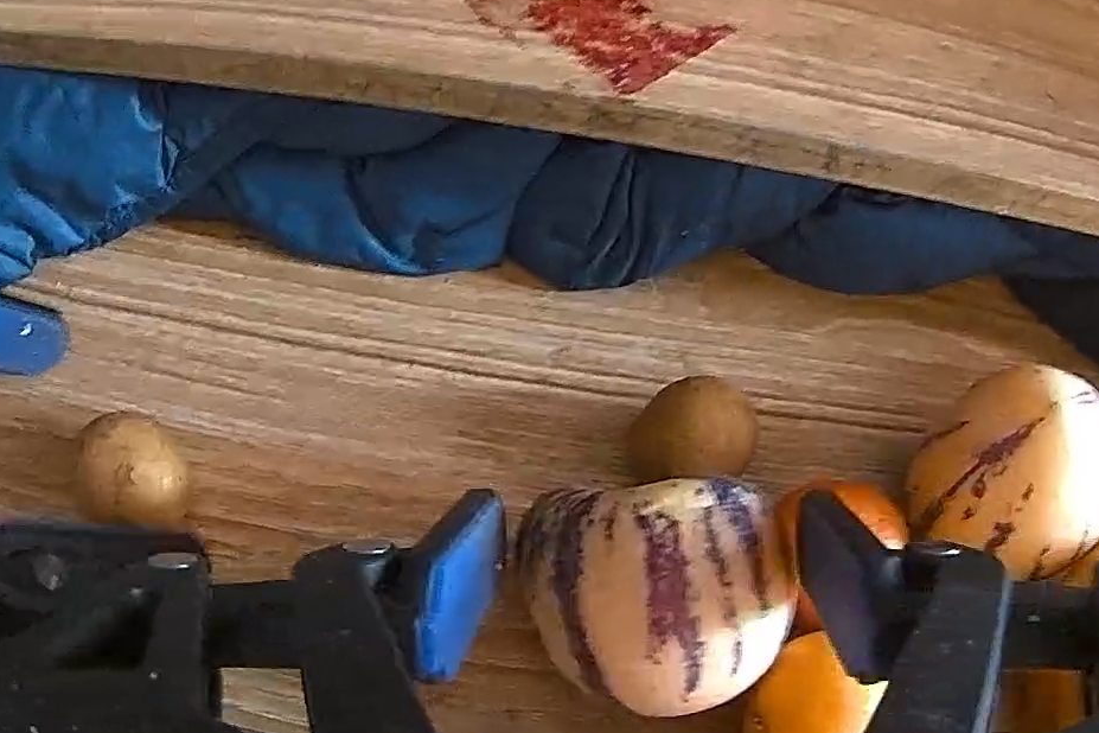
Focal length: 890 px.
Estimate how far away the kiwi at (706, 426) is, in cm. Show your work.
Real size ≈ 2.9 cm
Edge pixels: (627, 431), (756, 423)
Apparent size = sqrt((756 - 627)^2 + (431 - 423)^2) = 129 px
Depth = focal length * real size / apparent size = 890 * 2.9 / 129 = 20.0 cm
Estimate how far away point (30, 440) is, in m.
0.176
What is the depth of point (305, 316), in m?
0.216
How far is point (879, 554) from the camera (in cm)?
10.4
